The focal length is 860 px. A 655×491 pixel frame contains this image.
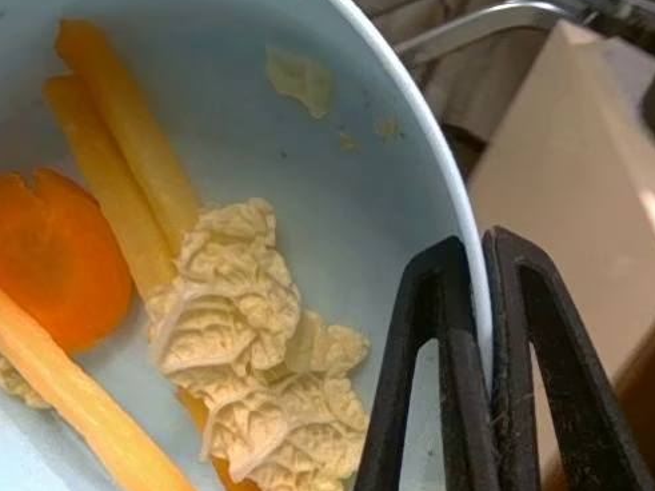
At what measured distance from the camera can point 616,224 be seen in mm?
712

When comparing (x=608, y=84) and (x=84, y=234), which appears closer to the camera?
(x=84, y=234)

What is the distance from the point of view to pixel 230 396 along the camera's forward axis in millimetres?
170

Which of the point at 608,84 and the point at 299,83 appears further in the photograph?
the point at 608,84

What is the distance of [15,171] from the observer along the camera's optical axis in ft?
0.59

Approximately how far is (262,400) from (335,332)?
0.02m

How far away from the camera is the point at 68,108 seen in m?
0.17

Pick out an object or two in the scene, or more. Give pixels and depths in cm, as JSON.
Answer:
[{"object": "scraps", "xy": [151, 306], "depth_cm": 17.6}]

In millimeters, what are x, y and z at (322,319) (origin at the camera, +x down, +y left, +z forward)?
(15, 1, 176)

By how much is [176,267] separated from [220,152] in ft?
0.08

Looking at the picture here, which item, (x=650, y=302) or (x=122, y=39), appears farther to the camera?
(x=650, y=302)

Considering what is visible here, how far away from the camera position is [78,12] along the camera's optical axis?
0.16m

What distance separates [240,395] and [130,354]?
0.03m

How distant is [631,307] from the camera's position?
650 millimetres

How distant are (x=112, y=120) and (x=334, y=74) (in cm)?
4.5

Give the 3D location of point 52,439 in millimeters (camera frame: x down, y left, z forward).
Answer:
(41, 57, 183)

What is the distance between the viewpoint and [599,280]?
0.72 meters

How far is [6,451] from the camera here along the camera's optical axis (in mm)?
175
